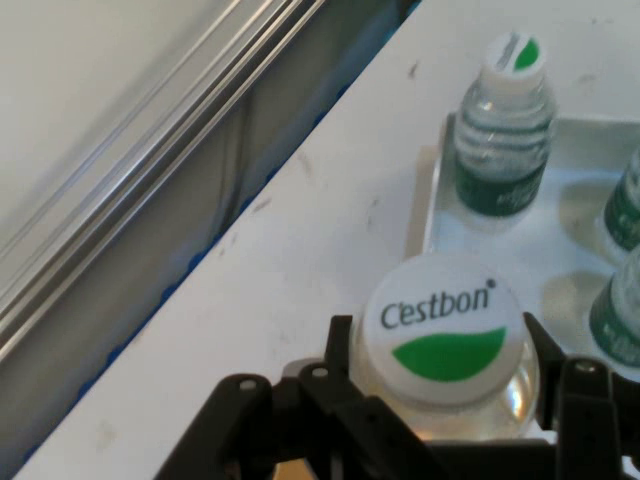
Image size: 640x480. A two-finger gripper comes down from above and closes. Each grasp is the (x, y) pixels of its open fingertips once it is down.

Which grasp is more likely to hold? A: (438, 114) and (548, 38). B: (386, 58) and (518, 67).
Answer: A

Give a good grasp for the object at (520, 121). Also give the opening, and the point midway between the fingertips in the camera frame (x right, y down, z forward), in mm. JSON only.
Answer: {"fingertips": [[456, 95], [559, 108]], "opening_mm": 55, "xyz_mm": [104, -77, 339]}

